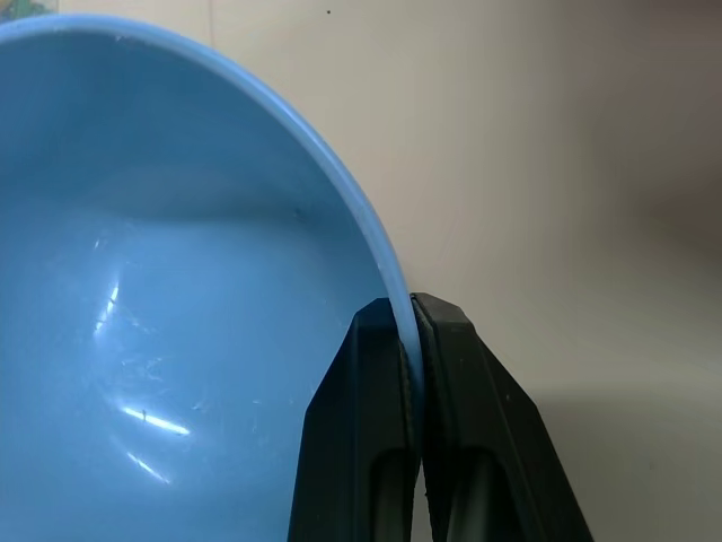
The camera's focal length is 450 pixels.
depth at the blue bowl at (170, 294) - 128 mm.
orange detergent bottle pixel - Can't see any orange detergent bottle.
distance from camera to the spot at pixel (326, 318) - 112 mm.
